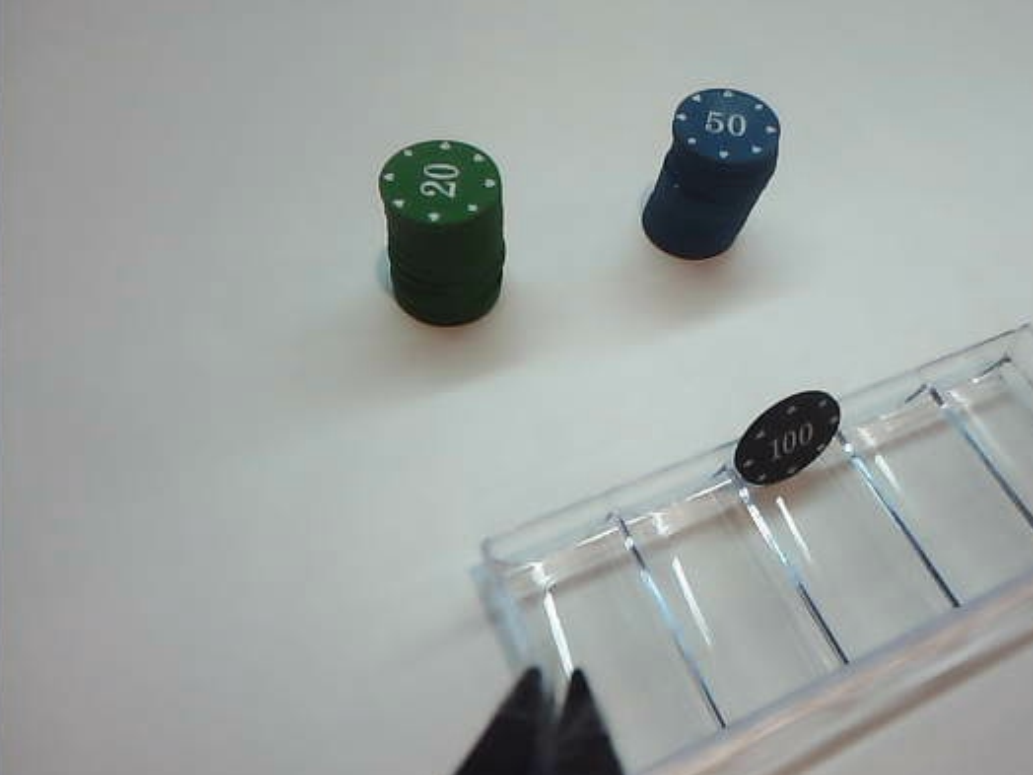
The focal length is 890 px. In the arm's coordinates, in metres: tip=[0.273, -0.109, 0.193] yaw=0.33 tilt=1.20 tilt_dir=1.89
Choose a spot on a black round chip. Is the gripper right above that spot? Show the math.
Black round chip: pixel (793, 432)
Spot straight below the gripper: below the image
Error right in the image ≈ 0.061 m
Error up in the image ≈ 0.127 m
Image right, in the arm's axes = (cos(yaw), sin(yaw)) = (cos(0.33), sin(0.33)) = (0.946, 0.324)
Image up, in the arm's axes = (-sin(yaw), cos(yaw)) = (-0.324, 0.946)
Move = error right × image right + error up × image up = 0.061 × (0.946, 0.324) + 0.127 × (-0.324, 0.946) = (0.017, 0.140) m
Goal = tip + move = (0.273, -0.109) + (0.017, 0.140) = (0.290, 0.031) m
Length of the move = √(0.017² + 0.140²) = 0.141 m
Lined up (within 0.02 m)? 0.141 ≥ 0.02, so no
